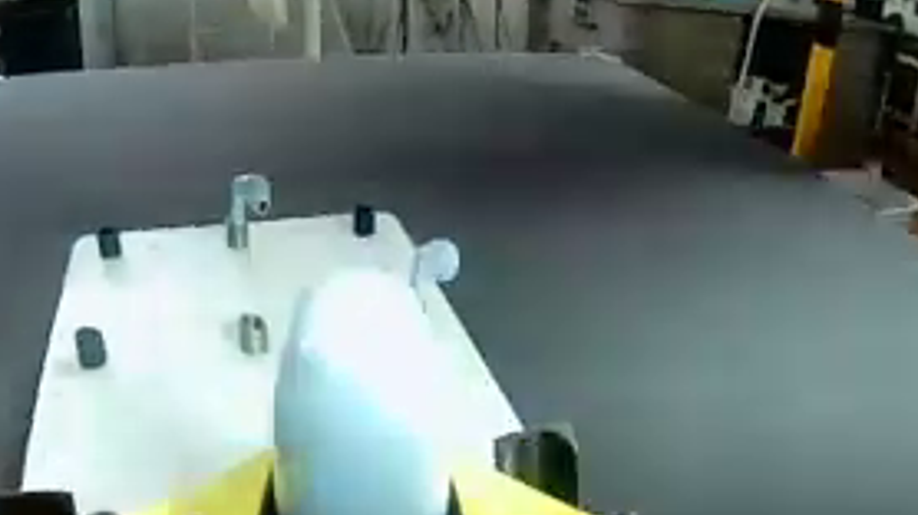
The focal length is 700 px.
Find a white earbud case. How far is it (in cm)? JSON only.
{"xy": [364, 384], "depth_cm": 8.6}
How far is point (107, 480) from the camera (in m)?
0.183
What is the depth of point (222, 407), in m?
0.217
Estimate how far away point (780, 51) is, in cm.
169.2
